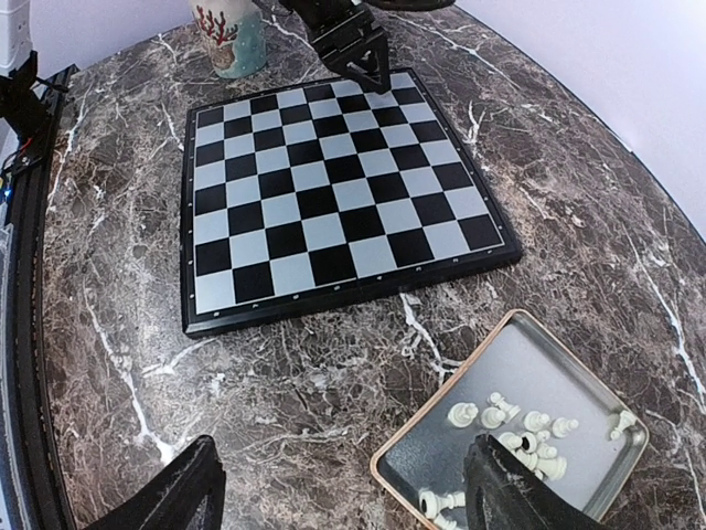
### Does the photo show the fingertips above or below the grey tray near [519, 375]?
below

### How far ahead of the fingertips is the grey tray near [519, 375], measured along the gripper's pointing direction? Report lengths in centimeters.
14 centimeters

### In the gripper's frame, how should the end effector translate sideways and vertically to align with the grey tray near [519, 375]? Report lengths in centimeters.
13 centimeters right / 10 centimeters down

